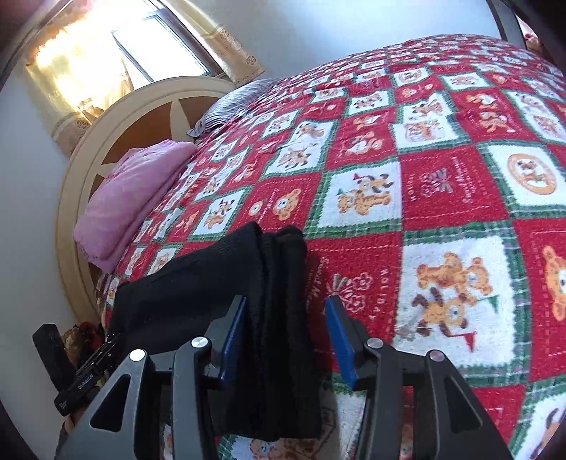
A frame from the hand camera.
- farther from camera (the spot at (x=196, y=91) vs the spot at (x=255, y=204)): the spot at (x=196, y=91)
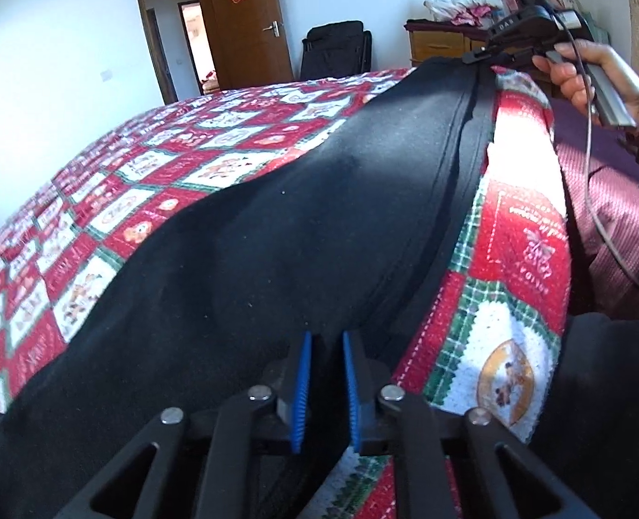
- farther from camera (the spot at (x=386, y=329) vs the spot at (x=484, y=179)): the spot at (x=484, y=179)
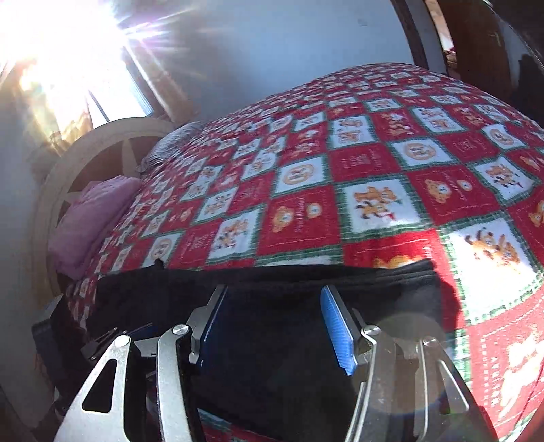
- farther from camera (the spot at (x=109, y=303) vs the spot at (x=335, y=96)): the spot at (x=335, y=96)
